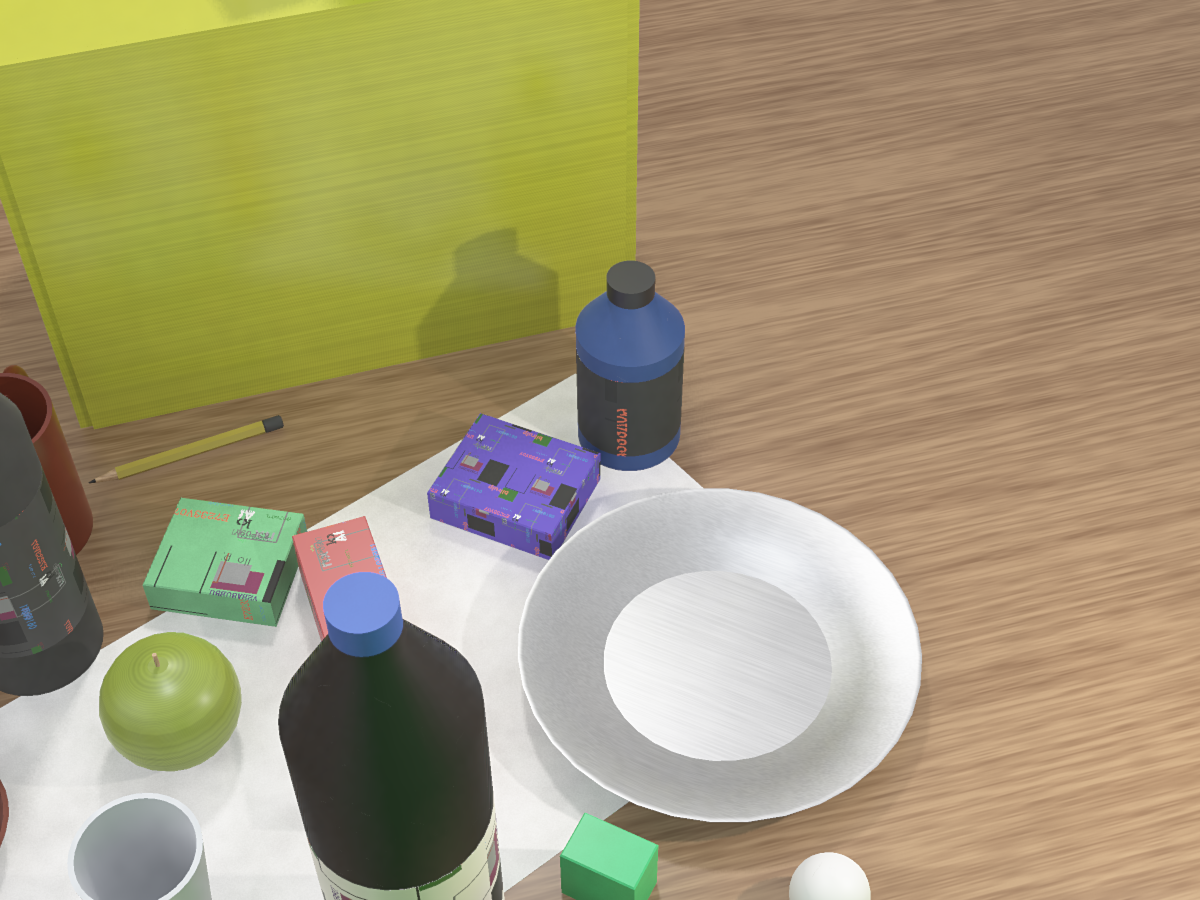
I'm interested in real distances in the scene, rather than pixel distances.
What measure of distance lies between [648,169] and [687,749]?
527mm

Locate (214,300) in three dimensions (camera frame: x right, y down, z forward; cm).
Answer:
(-25.0, -9.7, 109.6)

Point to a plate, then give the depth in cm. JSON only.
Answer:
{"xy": [719, 655], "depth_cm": 101.7}

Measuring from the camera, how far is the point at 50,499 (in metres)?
0.936

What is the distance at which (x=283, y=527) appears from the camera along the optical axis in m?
1.056

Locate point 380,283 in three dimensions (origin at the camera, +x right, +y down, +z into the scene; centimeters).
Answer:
(-14.6, -11.1, 112.7)

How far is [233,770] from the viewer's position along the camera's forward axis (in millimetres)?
971

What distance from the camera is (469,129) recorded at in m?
1.056

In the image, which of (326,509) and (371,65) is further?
(326,509)

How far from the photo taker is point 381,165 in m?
1.056

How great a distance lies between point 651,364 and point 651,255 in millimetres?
232

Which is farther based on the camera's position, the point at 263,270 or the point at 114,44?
the point at 263,270

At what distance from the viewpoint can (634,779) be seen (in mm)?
946

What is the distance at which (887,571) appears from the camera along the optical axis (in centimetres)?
103.3

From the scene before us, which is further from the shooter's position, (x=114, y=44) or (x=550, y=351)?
(x=550, y=351)

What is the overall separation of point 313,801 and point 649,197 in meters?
0.701

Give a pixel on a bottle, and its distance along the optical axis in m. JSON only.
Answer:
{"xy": [390, 756], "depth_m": 0.689}

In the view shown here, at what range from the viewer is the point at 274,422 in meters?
1.139

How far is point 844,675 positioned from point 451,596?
24.6cm
